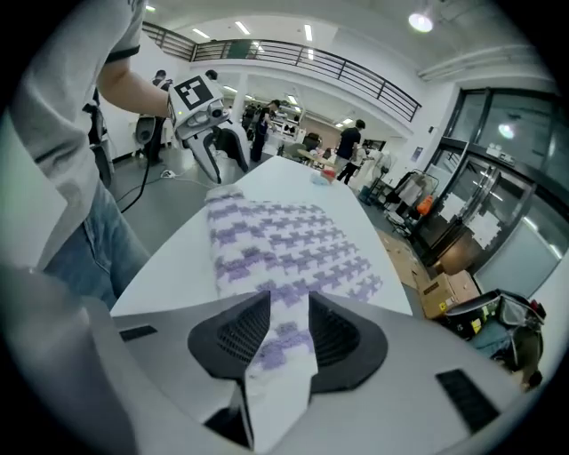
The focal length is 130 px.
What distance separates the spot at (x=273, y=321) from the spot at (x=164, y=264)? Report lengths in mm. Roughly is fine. 199 mm
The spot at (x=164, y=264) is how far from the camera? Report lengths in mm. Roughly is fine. 178 mm
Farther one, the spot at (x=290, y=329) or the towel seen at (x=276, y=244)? the towel seen at (x=276, y=244)
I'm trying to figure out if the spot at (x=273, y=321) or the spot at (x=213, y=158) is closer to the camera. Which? the spot at (x=273, y=321)
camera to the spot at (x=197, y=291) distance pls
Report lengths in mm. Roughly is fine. 172 mm
